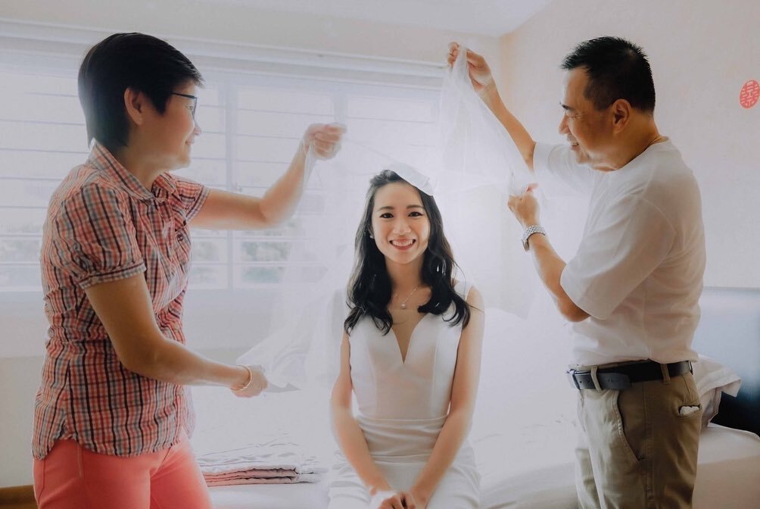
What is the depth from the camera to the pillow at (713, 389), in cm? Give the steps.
Edge pixels: (698, 354), (710, 421)
Actual size parallel to the image plane: about 23.8 cm
Size in pixels = sqrt((710 - 698)^2 + (421 - 354)^2) = 68 px
Focal length: about 550 px
Distance = focal length * actual size / size in pixels = 550 * 23.8 / 68 = 192.5 cm
